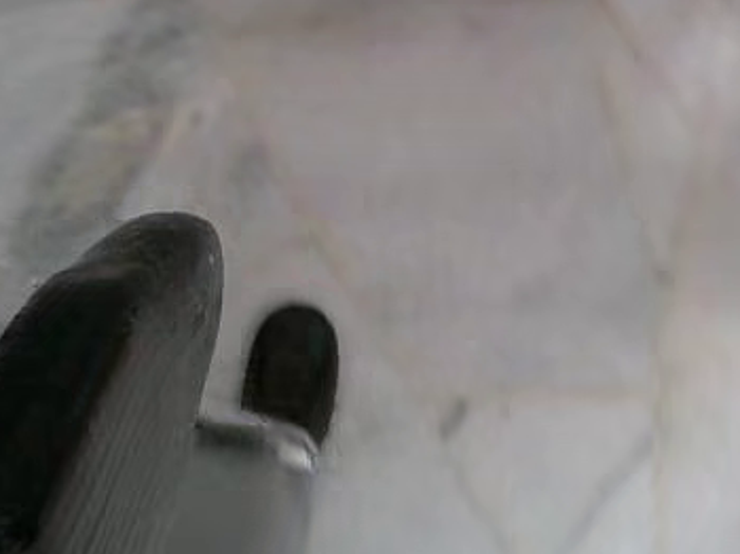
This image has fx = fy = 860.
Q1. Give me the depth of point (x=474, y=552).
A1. 27.0 inches

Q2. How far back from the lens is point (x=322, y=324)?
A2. 25.9 inches

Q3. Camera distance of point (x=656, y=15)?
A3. 28.2 inches

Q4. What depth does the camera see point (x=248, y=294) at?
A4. 27.5 inches

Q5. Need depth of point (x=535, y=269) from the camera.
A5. 27.4 inches

